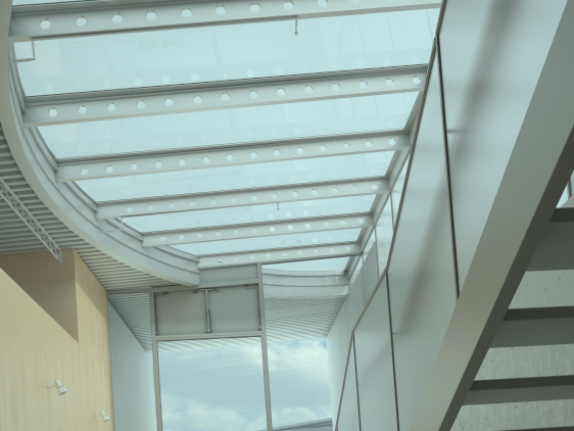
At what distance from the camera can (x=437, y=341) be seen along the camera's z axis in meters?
3.38

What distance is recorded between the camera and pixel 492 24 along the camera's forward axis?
2670 millimetres

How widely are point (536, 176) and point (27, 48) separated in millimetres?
7497

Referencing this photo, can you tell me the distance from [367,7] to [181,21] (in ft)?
5.41

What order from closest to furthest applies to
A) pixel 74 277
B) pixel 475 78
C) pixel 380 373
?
pixel 475 78, pixel 380 373, pixel 74 277

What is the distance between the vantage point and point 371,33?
9437 millimetres

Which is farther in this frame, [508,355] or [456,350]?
[508,355]

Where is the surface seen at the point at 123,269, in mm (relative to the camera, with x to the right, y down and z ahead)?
(-2713, 913, 14939)

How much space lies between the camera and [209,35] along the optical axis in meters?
9.11

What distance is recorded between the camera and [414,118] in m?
11.6

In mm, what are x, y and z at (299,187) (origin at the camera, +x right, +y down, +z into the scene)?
(199, -372, 13462)

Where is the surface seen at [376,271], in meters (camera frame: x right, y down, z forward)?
(1.50, 0.92, 14.88)

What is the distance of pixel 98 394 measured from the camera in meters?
14.2

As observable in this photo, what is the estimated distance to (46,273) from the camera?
43.8 ft

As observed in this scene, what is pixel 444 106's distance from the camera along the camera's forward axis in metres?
3.26

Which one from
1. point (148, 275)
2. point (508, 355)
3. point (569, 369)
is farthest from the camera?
point (148, 275)

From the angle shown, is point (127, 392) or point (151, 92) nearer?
point (151, 92)

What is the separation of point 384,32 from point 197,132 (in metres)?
2.84

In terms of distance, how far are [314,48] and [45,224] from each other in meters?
4.82

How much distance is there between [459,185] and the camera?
3048 millimetres

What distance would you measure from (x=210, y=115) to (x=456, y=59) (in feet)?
25.9

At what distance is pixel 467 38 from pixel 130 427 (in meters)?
13.7
